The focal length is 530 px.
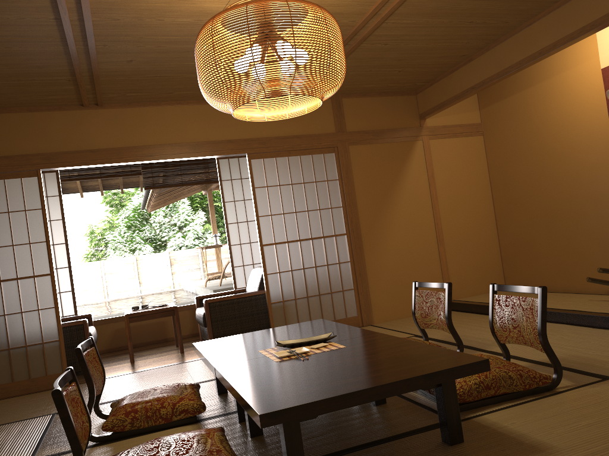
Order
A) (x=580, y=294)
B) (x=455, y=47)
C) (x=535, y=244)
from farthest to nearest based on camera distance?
(x=535, y=244)
(x=580, y=294)
(x=455, y=47)

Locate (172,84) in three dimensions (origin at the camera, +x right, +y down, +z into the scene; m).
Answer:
(-1.16, -1.35, 4.63)

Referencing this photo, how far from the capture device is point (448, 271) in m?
5.96

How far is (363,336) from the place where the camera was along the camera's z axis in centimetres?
308

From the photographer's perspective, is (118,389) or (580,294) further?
(580,294)

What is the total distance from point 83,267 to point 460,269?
29.5 feet

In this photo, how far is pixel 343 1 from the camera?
11.4 feet

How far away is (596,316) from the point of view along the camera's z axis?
4.04 meters

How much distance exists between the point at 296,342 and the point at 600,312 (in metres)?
2.61

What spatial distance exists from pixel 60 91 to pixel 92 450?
2.99 metres

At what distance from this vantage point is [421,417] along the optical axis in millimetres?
2623

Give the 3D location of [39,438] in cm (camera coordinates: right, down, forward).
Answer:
(-160, 121, 319)

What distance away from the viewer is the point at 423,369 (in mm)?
2181

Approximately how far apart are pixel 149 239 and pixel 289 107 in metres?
14.4

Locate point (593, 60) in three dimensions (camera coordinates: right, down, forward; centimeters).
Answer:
(259, -159, 472)

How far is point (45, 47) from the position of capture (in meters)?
3.55

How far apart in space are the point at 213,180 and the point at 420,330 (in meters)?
3.85

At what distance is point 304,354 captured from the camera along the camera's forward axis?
110 inches

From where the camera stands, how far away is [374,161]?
227 inches

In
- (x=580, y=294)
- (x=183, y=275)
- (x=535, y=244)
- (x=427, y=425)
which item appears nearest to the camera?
(x=427, y=425)

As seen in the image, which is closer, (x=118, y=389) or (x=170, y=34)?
(x=170, y=34)

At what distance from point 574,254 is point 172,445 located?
443 centimetres

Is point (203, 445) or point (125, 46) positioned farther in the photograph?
point (125, 46)
